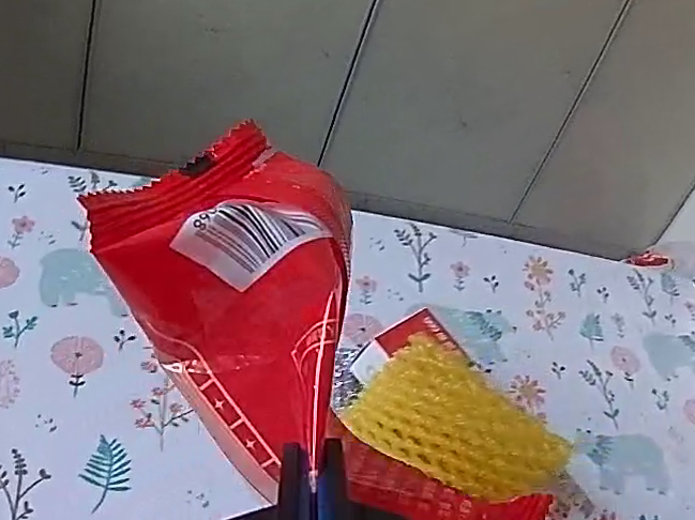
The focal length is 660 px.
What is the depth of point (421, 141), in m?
1.084
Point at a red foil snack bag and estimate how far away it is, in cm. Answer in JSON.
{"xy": [225, 258], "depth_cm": 14.6}
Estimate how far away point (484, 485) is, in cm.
23.1
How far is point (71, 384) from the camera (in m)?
0.257
